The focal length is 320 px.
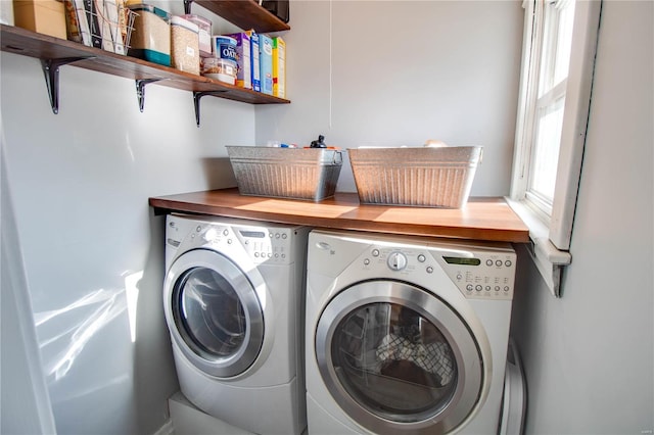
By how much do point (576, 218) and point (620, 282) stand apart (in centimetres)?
23

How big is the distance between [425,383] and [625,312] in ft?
2.41

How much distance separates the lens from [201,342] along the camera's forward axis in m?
1.41

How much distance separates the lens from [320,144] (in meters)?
1.52

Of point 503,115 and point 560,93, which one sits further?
point 503,115

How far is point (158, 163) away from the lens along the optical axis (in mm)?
1417

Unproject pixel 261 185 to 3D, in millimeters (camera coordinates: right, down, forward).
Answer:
(-313, -153, 1519)

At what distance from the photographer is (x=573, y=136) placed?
0.68m

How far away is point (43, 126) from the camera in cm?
101

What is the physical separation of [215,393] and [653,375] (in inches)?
56.5

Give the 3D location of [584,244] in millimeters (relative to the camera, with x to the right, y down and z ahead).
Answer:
(516, 54, 643)

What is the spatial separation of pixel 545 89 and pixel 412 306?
101cm

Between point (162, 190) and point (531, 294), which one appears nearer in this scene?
point (531, 294)

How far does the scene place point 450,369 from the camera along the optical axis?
3.33 ft

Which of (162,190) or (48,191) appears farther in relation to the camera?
(162,190)

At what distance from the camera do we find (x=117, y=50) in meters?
1.02

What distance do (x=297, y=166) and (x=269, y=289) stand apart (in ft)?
1.78

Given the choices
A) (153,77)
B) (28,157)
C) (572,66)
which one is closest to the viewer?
(572,66)

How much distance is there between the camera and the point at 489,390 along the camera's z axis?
3.13 feet

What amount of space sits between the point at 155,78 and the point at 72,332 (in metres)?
1.00

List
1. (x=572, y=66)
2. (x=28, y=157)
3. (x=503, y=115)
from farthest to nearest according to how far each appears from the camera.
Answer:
(x=503, y=115) > (x=28, y=157) > (x=572, y=66)

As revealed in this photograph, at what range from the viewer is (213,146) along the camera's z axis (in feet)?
5.68

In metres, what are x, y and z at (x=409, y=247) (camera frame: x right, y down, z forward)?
(0.26, 0.09, 0.99)
